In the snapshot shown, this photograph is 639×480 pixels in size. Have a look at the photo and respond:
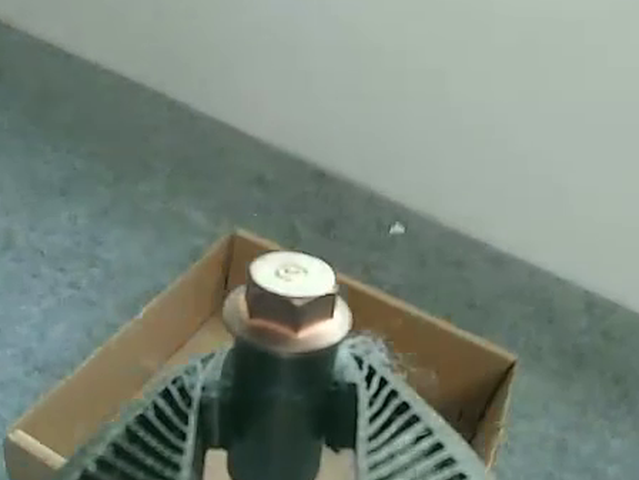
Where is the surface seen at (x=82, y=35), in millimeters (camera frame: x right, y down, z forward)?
(-205, -177, 557)

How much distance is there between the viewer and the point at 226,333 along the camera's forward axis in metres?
0.336

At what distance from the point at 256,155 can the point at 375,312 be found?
22.0cm

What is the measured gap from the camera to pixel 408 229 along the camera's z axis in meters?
0.449

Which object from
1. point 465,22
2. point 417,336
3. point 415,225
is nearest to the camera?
point 417,336

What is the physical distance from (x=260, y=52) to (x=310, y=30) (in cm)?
4.8

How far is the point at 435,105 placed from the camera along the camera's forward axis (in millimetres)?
423

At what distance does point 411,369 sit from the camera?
12.59 inches

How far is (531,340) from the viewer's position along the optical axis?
380 mm

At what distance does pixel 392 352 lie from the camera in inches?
12.58

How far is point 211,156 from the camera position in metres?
0.480

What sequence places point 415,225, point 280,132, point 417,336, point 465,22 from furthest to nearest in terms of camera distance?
point 280,132 > point 415,225 > point 465,22 > point 417,336

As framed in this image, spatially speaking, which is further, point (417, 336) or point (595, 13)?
point (595, 13)

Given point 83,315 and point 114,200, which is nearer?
point 83,315

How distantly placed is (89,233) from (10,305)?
0.070 meters

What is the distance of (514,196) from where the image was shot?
42.5cm

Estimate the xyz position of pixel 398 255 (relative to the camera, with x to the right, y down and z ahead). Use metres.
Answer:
(0.052, 0.010, 0.423)

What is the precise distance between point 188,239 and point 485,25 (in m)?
0.221

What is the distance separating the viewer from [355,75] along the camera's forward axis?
0.442 meters

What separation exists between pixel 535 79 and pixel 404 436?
1.098ft

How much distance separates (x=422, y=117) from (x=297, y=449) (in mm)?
349

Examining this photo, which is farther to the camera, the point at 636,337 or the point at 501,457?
the point at 636,337

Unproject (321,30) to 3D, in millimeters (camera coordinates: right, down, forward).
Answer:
(1, -143, 440)
